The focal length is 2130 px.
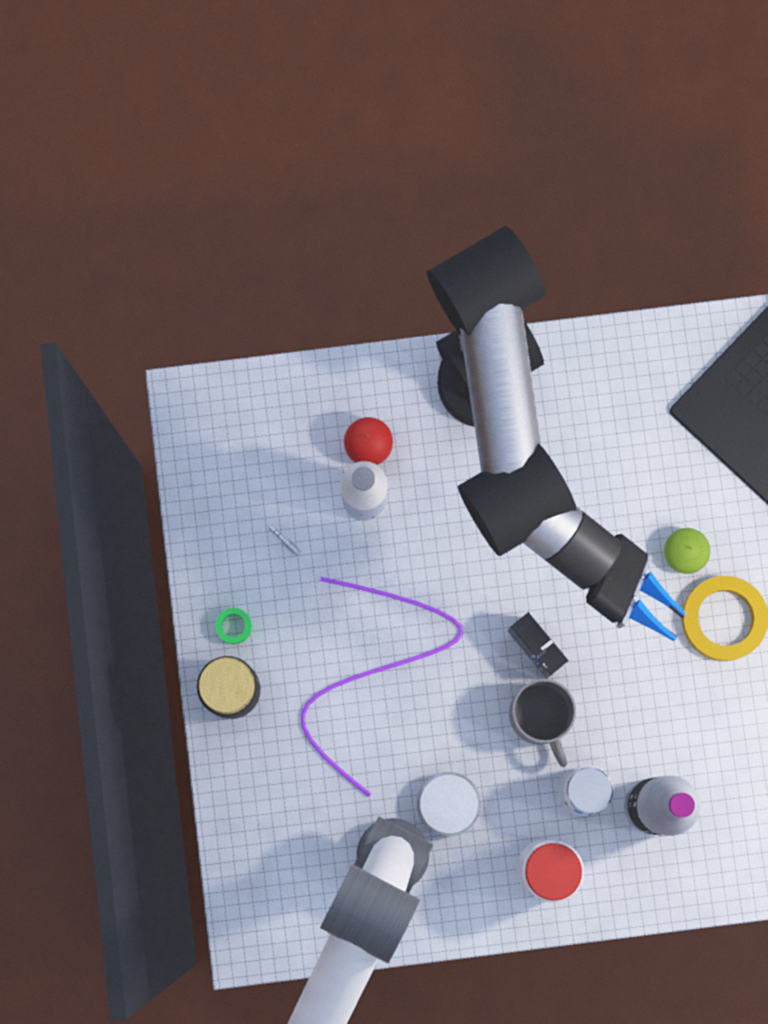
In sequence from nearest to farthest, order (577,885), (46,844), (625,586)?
(625,586) → (577,885) → (46,844)

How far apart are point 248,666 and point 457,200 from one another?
1.306m

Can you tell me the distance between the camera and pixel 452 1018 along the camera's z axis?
3634 mm

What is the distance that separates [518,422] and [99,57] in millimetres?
1706

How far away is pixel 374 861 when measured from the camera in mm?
2476

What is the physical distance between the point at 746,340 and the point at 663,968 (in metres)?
1.227

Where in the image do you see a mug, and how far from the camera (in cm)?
[543, 715], 289.4 cm

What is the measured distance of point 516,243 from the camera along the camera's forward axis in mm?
2481

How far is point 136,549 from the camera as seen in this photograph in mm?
3496

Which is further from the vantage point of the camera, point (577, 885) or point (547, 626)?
point (547, 626)

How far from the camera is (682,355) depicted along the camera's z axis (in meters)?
2.968

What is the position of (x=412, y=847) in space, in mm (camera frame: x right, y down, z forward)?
(37, 432, 2751)

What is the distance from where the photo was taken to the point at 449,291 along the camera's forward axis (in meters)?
2.472

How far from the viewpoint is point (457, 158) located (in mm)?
3848

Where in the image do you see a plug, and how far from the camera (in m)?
(286,542), 2.920 m

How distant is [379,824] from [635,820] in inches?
13.23

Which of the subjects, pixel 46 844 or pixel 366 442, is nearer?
pixel 366 442

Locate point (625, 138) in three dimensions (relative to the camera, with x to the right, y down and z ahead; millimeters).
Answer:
(436, -674, 3853)

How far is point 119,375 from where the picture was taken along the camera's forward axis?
3.792 meters
